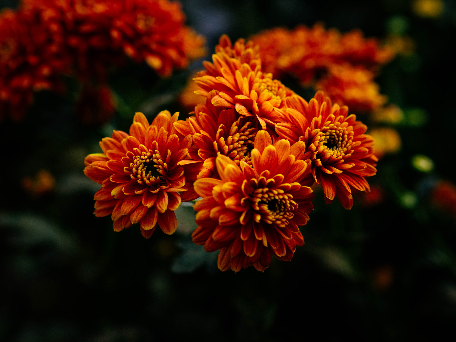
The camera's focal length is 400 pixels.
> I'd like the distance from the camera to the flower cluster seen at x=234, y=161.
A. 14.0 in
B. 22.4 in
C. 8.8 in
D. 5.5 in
D
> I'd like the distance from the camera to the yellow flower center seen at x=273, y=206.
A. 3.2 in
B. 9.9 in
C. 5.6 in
C
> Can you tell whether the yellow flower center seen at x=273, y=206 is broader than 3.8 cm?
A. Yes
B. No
B
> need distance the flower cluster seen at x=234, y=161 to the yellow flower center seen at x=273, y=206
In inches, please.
0.8 in
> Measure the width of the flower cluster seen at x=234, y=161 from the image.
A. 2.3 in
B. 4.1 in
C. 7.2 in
B
